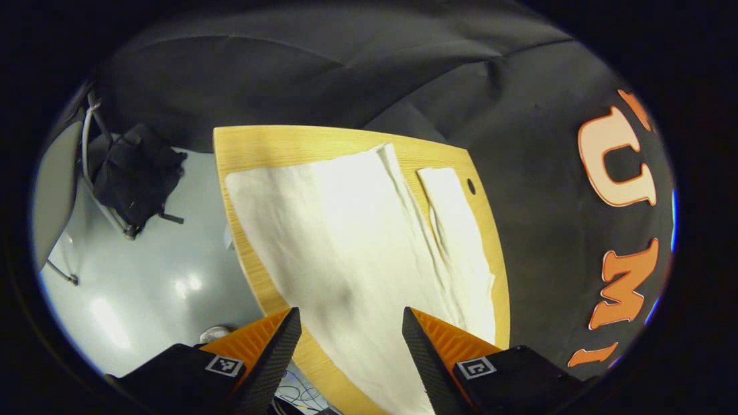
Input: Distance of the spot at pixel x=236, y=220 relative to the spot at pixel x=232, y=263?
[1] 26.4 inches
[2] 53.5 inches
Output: 1
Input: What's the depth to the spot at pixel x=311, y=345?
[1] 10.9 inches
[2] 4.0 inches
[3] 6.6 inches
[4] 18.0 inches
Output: 3
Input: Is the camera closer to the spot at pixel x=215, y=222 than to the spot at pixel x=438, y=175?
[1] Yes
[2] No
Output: 2
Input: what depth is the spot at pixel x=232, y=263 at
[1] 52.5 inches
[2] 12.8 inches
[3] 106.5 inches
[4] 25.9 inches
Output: 4
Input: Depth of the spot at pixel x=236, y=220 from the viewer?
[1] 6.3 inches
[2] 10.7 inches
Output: 1
